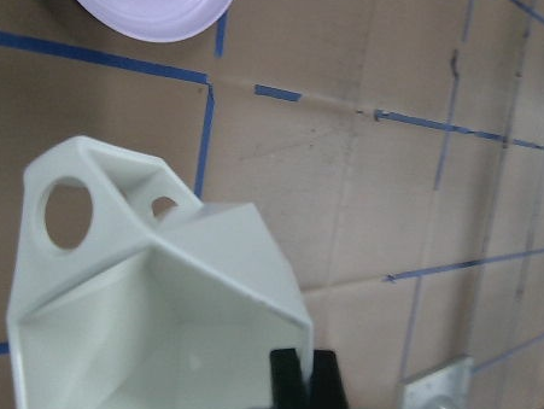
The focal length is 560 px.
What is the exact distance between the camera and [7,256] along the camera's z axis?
0.432 meters

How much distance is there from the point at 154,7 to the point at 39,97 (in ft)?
0.403

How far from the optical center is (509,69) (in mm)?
1006

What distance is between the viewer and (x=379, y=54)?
2.340 feet

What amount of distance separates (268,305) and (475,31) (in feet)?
2.797

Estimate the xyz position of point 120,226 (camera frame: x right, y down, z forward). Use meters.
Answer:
(-0.039, 0.006, 0.145)

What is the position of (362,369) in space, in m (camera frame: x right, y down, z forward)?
(0.137, 0.251, 0.864)

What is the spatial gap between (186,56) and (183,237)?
1.266 ft

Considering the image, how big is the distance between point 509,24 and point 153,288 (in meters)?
0.943

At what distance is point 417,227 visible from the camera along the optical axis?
2.915ft

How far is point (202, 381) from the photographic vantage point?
204mm

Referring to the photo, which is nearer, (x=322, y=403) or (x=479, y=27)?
(x=322, y=403)

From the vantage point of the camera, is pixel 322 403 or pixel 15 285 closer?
pixel 322 403

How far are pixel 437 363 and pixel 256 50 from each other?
2.442 feet

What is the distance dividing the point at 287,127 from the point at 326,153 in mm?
82

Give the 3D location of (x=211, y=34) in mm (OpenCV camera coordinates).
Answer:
(-57, -161, 518)

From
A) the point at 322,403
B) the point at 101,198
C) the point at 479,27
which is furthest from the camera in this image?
the point at 479,27

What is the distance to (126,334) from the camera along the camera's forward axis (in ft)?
0.658

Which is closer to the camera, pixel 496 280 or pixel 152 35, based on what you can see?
pixel 152 35

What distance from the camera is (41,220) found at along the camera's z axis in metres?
0.164

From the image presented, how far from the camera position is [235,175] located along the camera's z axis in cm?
58.3

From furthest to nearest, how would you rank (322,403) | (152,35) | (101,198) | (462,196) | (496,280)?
(496,280)
(462,196)
(152,35)
(101,198)
(322,403)

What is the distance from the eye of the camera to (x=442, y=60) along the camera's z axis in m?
0.827
